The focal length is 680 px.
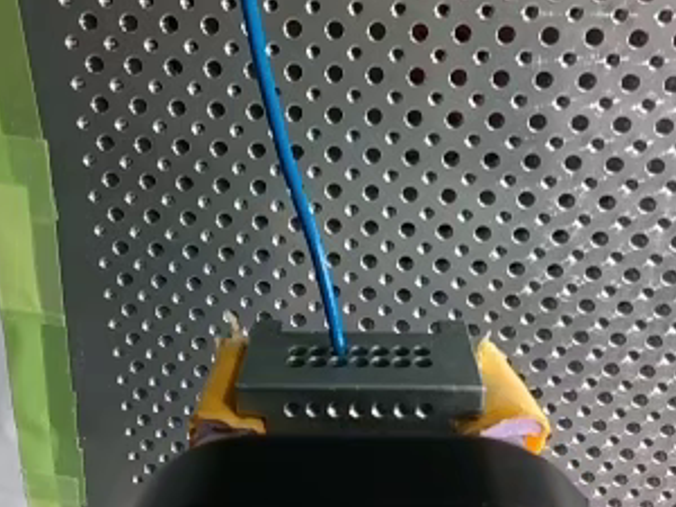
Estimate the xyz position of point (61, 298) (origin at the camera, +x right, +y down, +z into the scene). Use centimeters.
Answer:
(-16.2, 2.7, 40.2)

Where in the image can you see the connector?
(359, 372)

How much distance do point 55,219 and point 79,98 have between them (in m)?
0.07

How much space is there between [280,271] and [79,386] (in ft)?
0.51

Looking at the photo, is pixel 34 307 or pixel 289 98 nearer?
pixel 289 98

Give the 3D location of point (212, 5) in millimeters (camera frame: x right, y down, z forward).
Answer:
(-59, -117, 326)

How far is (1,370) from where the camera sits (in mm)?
430

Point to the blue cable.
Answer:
(291, 170)

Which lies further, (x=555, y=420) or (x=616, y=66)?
(x=555, y=420)

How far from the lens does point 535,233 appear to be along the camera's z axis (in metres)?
0.36

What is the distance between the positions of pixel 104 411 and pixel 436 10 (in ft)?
1.02

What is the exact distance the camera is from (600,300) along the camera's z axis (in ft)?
1.21

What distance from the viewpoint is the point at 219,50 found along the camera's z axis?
0.33 m

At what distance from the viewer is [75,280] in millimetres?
396

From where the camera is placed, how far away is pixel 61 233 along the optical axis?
1.260ft

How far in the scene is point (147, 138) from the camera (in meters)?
0.36

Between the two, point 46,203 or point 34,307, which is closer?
point 46,203

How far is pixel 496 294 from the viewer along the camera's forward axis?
373 millimetres

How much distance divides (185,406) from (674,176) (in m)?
0.31
